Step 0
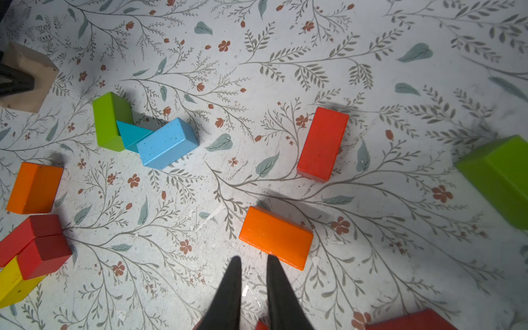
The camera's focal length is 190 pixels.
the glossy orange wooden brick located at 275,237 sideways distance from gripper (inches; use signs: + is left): -0.6
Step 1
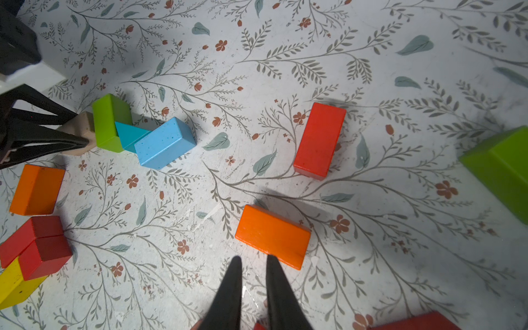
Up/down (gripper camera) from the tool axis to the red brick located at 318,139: up
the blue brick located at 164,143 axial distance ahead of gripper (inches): 4.9
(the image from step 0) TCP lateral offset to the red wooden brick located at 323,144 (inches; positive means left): -2.3
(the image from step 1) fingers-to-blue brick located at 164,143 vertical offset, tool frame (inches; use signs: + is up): +0.6
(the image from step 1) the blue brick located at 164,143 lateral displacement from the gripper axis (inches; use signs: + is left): +3.9
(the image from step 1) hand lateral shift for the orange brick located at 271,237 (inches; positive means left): -0.5
